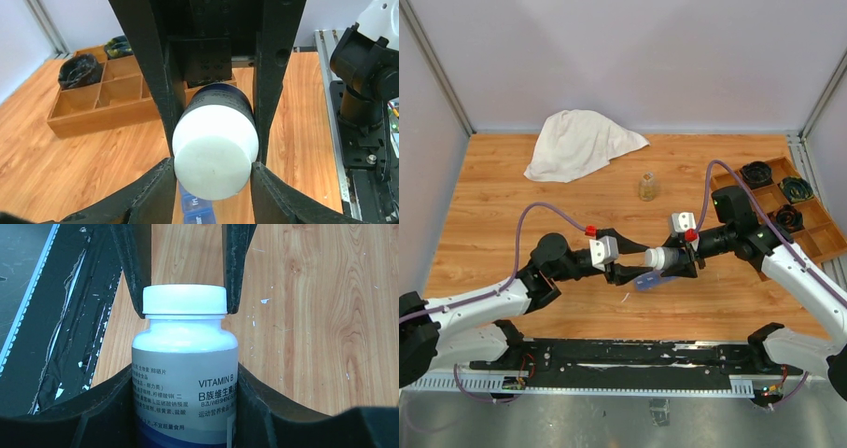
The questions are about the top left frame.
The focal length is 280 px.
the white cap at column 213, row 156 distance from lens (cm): 13
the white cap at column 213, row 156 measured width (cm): 4
